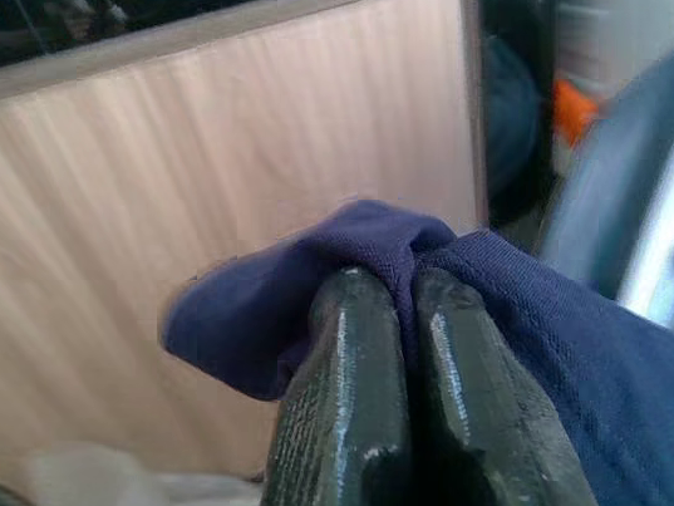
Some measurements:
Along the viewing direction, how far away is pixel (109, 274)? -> It's 564 millimeters away.
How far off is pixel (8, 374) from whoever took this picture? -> It's about 610 millimeters away.
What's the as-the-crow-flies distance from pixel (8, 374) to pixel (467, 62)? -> My estimate is 629 millimeters.
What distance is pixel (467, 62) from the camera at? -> Estimated at 517 millimeters.
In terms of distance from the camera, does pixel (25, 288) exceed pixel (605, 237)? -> Yes
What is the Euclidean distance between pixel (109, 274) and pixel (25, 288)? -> Roughly 87 millimeters in a straight line.
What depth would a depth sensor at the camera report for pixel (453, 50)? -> Estimated at 507 millimeters.
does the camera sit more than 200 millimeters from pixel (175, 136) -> Yes
